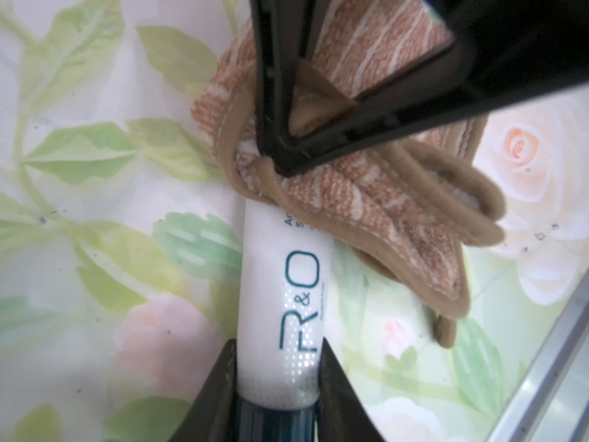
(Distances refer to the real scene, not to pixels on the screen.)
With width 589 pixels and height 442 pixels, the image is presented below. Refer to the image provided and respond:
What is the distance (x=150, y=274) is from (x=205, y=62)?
0.09 meters

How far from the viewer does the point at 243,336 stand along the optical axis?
0.09m

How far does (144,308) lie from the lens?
0.282 feet

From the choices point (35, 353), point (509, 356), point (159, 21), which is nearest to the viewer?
point (35, 353)

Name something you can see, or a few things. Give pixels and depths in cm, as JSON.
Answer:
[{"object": "white toothpaste tube", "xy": [281, 291], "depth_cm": 8.4}, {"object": "brown striped cloth", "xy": [372, 199], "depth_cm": 8.2}]

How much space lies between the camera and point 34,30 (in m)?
0.09

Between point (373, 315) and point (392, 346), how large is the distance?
0.01m

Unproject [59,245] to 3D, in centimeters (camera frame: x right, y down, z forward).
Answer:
(-8.2, 0.8, 8.2)

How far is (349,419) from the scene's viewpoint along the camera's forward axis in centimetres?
6.3

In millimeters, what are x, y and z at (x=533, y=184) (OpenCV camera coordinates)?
(143, -21, 156)

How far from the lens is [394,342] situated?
0.372 ft

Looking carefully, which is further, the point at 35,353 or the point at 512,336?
the point at 512,336

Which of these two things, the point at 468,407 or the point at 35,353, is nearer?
the point at 35,353

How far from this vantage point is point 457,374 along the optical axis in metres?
0.12

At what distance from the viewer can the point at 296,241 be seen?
9.0 cm

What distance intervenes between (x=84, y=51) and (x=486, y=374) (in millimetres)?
223

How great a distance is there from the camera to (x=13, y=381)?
74 mm

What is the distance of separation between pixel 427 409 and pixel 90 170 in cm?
16.7
